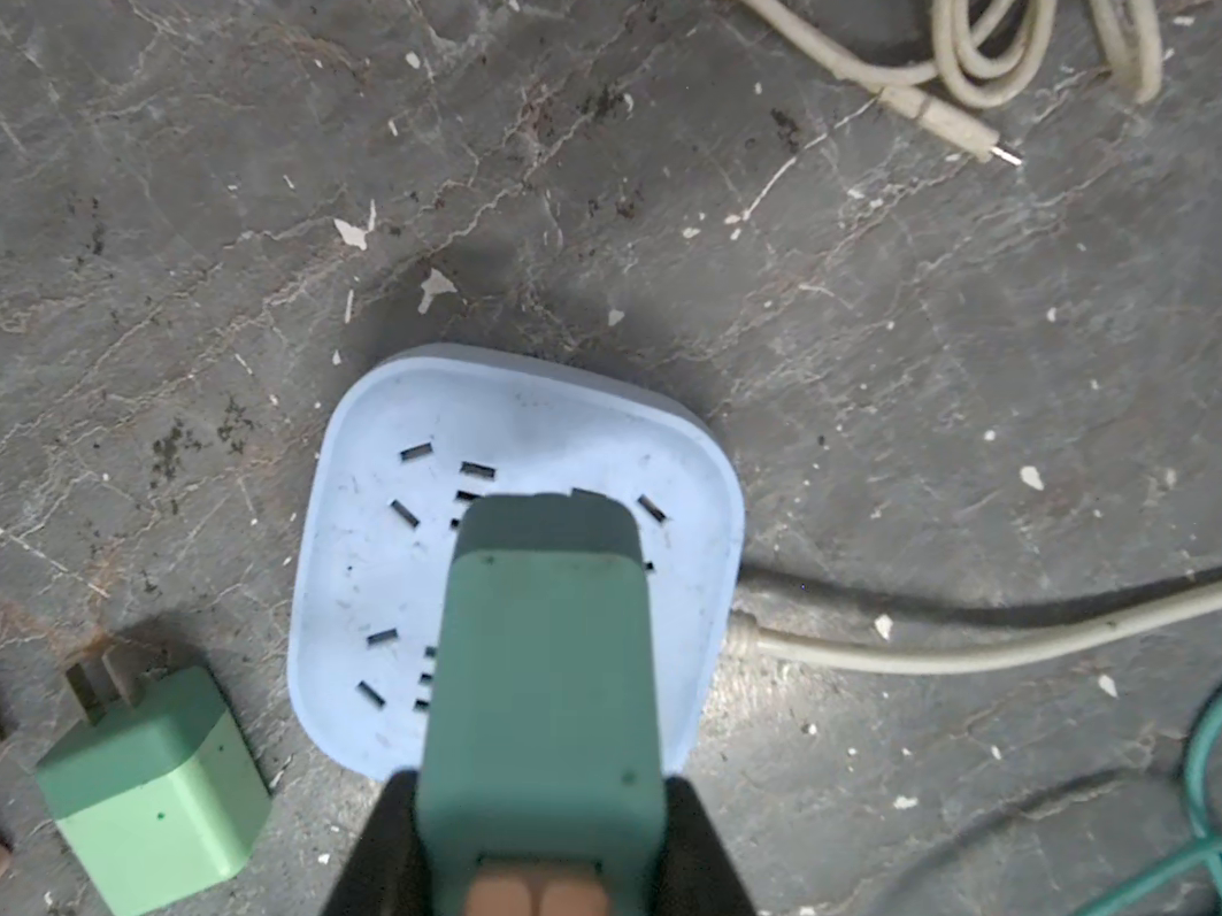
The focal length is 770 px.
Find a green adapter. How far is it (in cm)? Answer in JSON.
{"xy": [153, 787], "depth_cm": 18.8}
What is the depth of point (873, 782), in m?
0.207
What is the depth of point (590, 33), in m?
0.184
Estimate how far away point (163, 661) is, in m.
0.213
